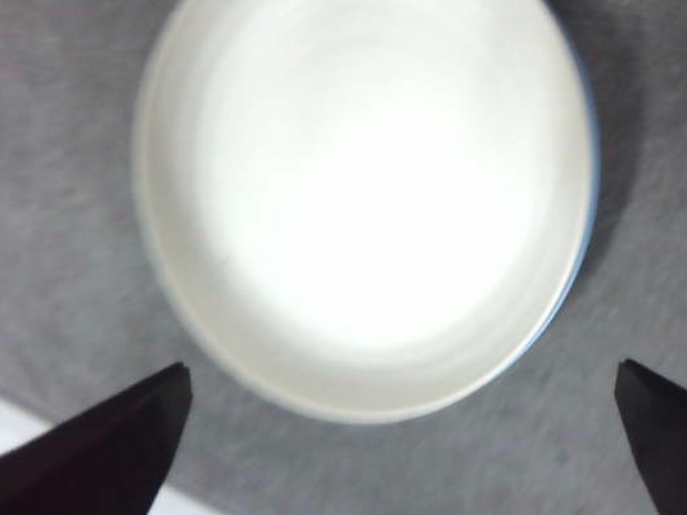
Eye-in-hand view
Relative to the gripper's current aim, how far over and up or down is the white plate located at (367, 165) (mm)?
left by 17 mm, then up by 9 mm
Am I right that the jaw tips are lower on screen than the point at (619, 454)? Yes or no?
no
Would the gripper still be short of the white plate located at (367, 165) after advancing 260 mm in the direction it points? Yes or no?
no
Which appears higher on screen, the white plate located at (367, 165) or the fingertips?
the white plate located at (367, 165)
